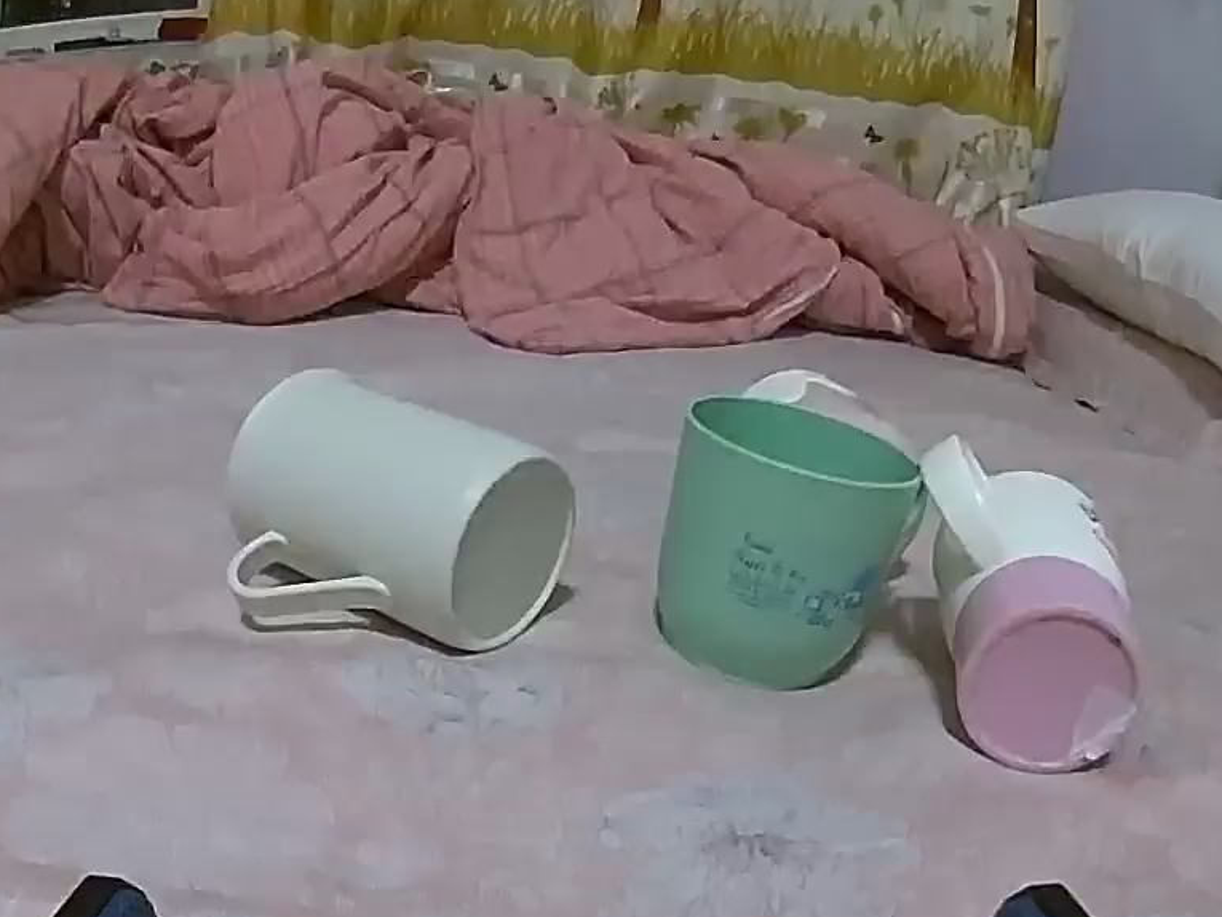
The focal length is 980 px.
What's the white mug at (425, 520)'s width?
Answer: About 76 mm.
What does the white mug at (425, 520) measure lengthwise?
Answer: About 130 mm.
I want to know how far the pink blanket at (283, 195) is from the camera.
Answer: About 921 mm.
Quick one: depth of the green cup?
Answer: About 320 mm.
